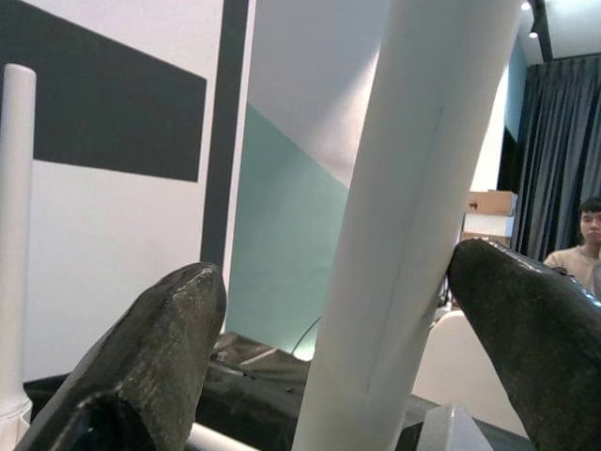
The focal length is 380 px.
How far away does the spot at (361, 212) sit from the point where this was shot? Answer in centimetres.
9.3 cm
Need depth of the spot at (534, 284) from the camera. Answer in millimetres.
70 mm
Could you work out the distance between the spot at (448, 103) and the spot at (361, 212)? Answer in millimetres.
31 mm
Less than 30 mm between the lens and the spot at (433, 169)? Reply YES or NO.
NO
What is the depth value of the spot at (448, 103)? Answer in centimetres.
8.1 cm
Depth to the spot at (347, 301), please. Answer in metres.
0.093 m
